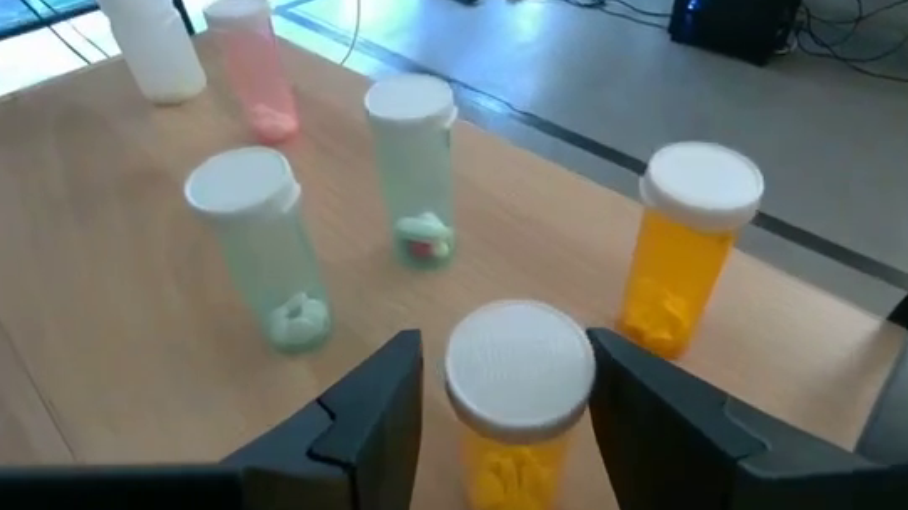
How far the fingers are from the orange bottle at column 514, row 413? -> 0.024 meters.
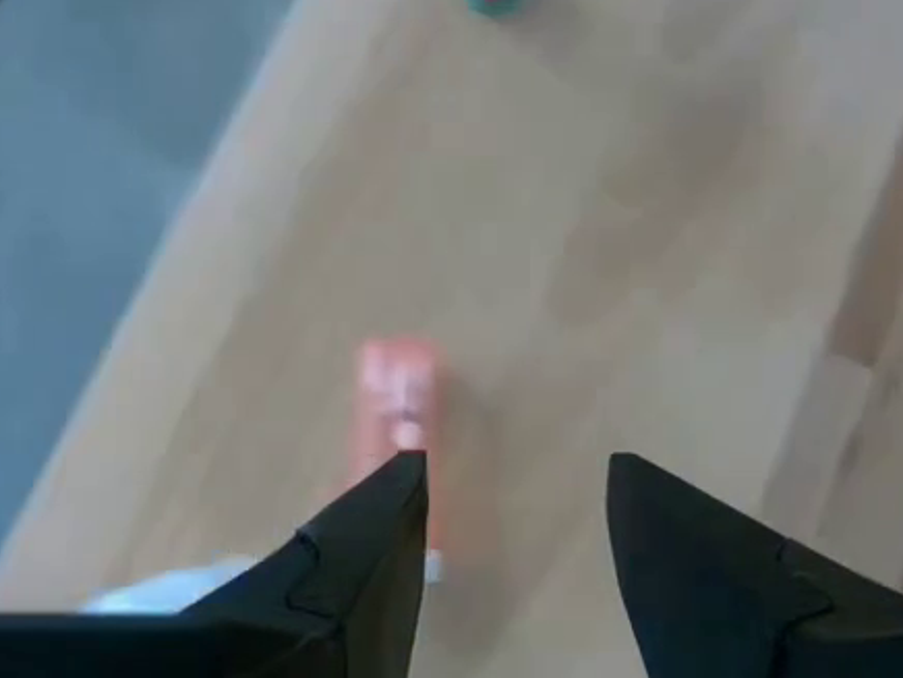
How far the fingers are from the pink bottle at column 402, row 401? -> 0.092 meters.
